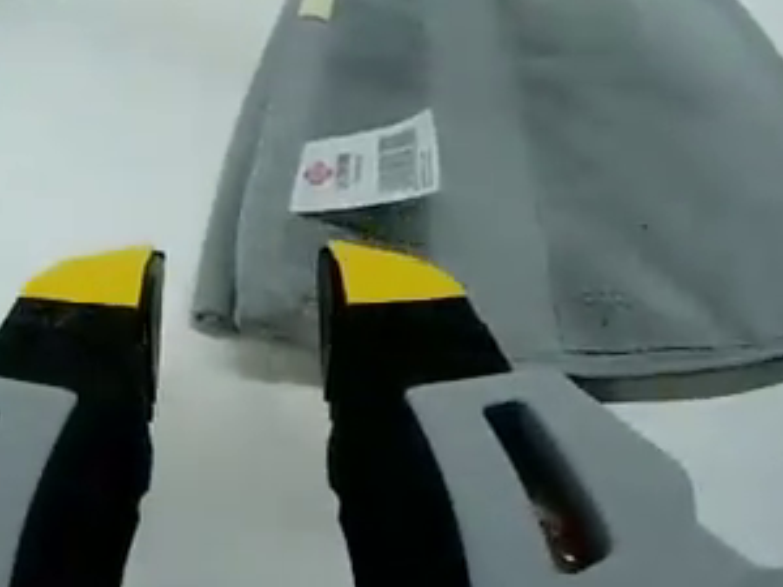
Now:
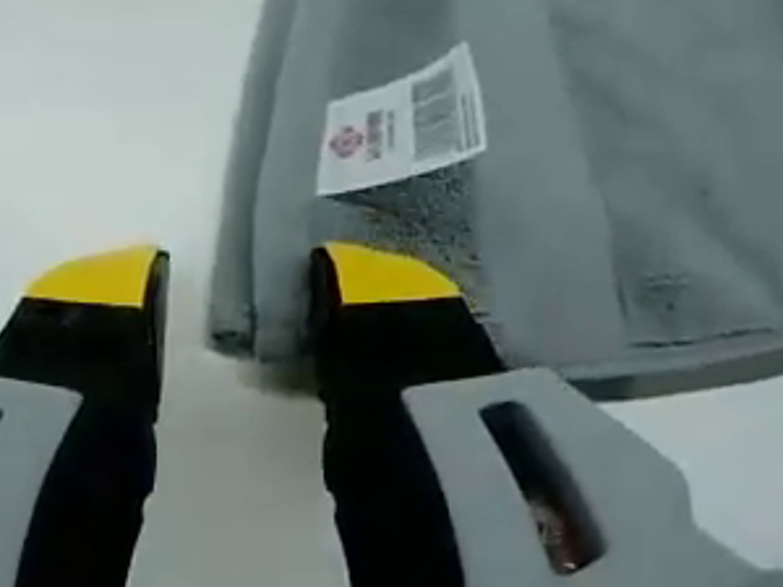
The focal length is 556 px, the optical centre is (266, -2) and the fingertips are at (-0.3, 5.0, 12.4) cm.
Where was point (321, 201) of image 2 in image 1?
[295, 217]
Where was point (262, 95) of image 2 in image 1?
[250, 132]
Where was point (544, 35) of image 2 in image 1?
[507, 93]
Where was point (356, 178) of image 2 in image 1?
[325, 202]
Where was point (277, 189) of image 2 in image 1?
[260, 204]
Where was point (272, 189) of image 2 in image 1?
[256, 204]
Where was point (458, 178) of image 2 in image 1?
[414, 209]
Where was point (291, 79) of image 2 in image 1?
[275, 122]
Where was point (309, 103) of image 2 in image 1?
[289, 141]
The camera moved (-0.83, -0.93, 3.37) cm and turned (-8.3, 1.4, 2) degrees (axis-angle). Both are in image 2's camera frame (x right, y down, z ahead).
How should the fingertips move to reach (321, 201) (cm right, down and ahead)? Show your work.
Match in image 1: (295, 217)
Lens distortion: small
With the camera's turn undone = (295, 217) rotated by (8.3, -1.4, -2) degrees = (286, 127)
Shift in y = 127 − 201 = -74 px
Pixels from centre = 127 − (-2) = 129 px
Depth = (focal length × move down − pixels from centre × move ahead) ÷ shift = (556 × (-0.93) − 129 × 3.37) ÷ (-74) = (-517.08 − 434.73) ÷ (-74) = -951.81 ÷ (-74) = 12.9 cm
Right of the camera ≈ 1.4 cm
Down from the camera ≈ 4.9 cm
From the fingertips = (right, down, depth) − fingertips = (1.4, 4.9, 12.9) − (-0.3, 5.0, 12.4) = (1.7, -0.1, 0.5) cm
Would closing now pinch that exact spot? yes
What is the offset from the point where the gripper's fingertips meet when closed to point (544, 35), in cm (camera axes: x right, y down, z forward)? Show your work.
Match in image 1: (507, 93)
Lens distortion: too large to triangulate
Depth ≈ 19.9 cm
Right of the camera ≈ 11.0 cm
Down from the camera ≈ 1.4 cm
From the fingertips = (right, down, depth) − fingertips = (11.0, 1.4, 19.9) − (-0.3, 5.0, 12.4) = (11.3, -3.6, 7.5) cm
Would closing now pinch that exact spot? no
